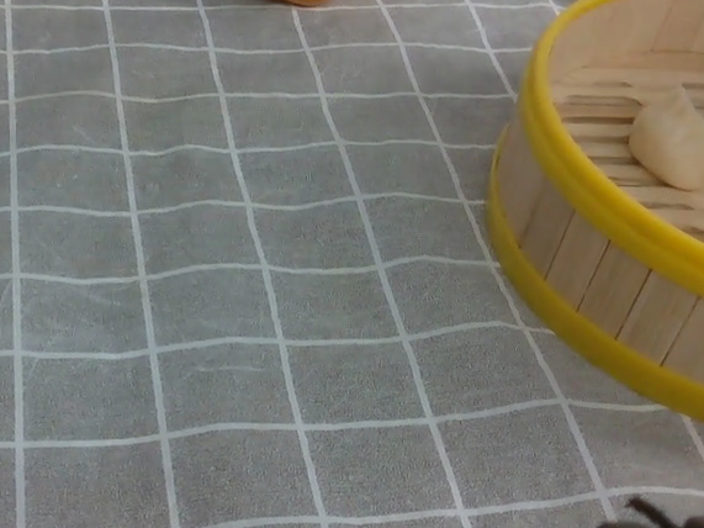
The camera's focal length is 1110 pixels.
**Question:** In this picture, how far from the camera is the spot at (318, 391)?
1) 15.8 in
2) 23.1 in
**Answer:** 1

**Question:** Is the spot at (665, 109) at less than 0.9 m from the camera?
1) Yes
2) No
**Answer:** 1

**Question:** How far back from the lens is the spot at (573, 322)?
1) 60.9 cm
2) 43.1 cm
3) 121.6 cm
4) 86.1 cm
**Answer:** 2

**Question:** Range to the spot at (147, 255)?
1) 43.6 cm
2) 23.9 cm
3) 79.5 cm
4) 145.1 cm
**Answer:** 1

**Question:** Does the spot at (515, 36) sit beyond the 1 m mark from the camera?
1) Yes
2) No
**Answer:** 2

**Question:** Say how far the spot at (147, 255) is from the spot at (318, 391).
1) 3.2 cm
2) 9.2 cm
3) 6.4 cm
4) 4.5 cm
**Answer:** 2

